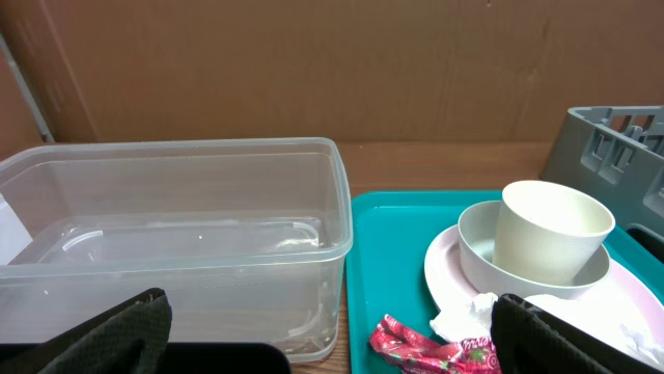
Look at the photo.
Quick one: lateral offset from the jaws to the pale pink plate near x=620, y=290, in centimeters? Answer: 25.2 centimeters to the right, roughly.
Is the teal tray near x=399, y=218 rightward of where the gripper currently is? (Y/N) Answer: Y
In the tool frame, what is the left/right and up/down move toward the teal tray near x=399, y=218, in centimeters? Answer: The alignment correction needed for the teal tray near x=399, y=218 in the tool frame is 8.1 centimeters to the right and 14.0 centimeters down.
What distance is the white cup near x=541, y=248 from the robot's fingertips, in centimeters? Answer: Close to 21.9 centimeters.
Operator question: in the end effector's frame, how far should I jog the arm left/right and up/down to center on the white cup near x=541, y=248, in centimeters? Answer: It's 15.5 centimeters to the right and 7.8 centimeters down.
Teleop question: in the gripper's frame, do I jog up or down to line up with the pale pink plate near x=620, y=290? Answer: Shift down.
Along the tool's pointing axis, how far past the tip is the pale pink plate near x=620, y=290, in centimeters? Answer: 15.2 centimeters ahead.
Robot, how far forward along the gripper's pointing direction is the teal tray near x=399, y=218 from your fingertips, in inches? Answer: About 11.0 inches along the axis.
